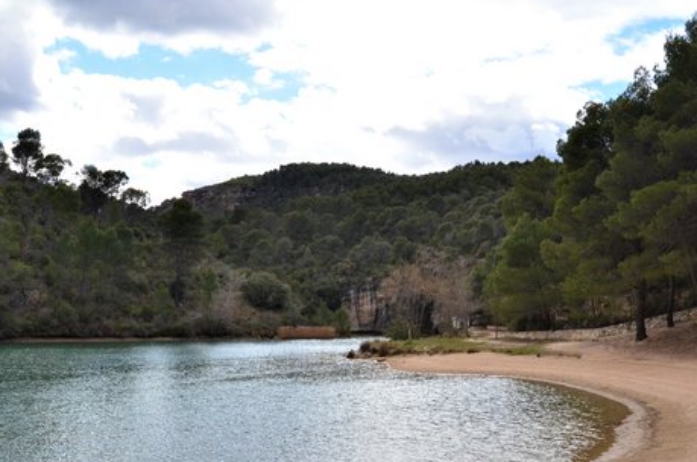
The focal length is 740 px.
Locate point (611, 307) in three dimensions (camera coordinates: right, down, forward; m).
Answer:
(21.75, 6.37, 60.71)

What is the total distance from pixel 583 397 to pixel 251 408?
1205 cm

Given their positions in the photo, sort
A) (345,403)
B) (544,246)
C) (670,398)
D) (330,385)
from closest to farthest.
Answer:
(670,398)
(345,403)
(330,385)
(544,246)

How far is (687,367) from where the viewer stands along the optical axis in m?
31.0

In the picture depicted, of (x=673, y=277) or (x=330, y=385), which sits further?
(x=673, y=277)

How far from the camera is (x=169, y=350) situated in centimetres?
7780

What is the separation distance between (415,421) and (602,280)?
2403 cm

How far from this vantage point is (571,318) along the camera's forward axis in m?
63.2

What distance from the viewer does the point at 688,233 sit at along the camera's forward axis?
35167mm

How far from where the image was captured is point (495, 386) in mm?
31964

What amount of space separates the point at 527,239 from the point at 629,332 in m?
15.2

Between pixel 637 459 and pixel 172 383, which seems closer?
pixel 637 459

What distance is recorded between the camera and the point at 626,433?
58.7 ft

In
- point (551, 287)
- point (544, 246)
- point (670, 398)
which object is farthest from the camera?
point (551, 287)

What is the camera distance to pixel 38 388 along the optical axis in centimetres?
3439

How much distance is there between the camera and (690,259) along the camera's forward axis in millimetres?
35788

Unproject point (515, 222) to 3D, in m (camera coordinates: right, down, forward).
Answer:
(16.19, -0.75, 71.80)

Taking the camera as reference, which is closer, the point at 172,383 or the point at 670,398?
the point at 670,398

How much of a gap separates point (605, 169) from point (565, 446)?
33189 mm

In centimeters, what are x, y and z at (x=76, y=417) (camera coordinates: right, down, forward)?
(-893, 614, 2439)

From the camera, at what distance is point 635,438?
56.0 ft

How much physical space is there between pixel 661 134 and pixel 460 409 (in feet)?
63.0

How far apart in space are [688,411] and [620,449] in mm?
5347
